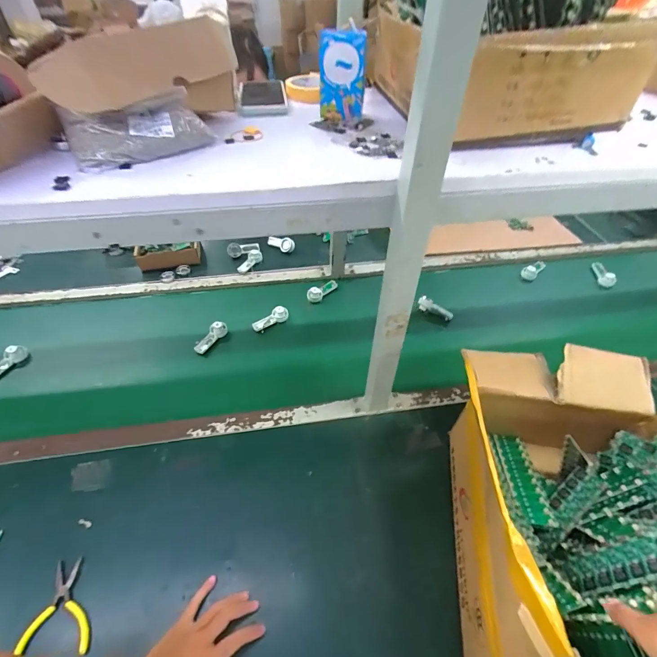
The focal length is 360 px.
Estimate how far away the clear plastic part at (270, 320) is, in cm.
91.7
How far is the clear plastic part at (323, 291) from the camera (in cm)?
99.0
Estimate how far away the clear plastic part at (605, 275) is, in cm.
102.7
